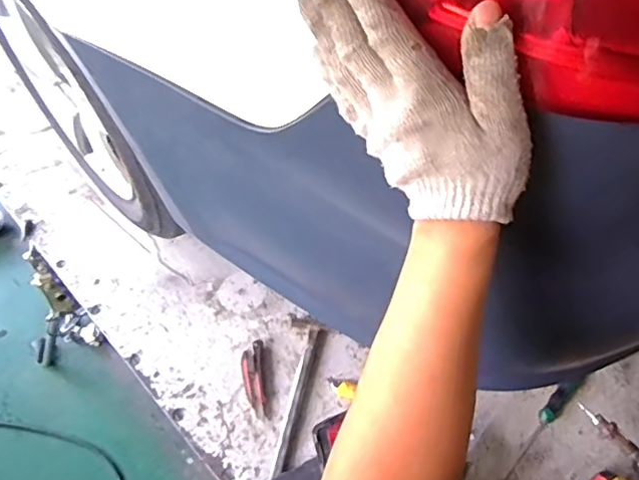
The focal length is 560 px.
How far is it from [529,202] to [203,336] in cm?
87.0

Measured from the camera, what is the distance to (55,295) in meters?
1.392

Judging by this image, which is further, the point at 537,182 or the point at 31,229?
the point at 31,229

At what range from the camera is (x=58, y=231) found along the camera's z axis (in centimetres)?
130.7

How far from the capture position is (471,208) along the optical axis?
34.9 centimetres

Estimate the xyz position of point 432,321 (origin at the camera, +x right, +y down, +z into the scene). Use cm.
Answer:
(7.4, 5.3, 35.6)

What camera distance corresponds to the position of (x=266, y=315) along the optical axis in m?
1.152

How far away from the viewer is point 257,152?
0.574 m

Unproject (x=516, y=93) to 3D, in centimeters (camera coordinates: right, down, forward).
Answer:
(11.3, -8.3, 31.6)

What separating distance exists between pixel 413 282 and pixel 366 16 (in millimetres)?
169

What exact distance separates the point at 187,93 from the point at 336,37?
280 millimetres

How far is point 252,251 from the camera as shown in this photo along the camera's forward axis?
76.4 centimetres

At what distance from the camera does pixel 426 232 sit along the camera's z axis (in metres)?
0.375

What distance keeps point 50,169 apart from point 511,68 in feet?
4.335

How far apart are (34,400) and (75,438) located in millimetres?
169

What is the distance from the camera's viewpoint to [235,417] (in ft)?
3.417

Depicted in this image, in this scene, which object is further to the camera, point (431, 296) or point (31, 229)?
point (31, 229)

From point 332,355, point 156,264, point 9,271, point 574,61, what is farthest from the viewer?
point 9,271

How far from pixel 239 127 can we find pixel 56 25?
0.301 meters

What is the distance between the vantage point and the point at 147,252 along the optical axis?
1.258m

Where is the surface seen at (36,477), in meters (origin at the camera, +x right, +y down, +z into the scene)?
(-0.764, 0.646, 1.544)

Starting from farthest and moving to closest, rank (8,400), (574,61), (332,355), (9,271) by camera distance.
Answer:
(9,271) > (8,400) > (332,355) > (574,61)
